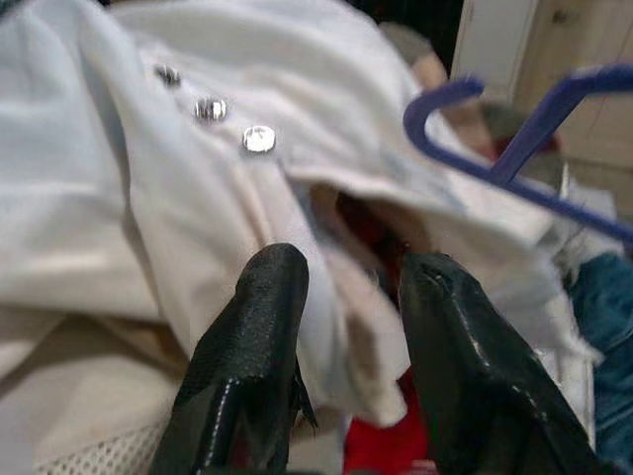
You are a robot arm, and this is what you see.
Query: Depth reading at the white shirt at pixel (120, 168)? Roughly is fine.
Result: 120 millimeters.
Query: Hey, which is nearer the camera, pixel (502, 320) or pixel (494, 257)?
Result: Pixel (502, 320).
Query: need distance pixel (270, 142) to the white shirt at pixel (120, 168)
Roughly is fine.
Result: 46 millimeters.
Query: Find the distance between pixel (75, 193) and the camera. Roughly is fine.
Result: 110 millimeters.
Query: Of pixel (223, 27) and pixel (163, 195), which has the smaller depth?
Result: Pixel (163, 195).
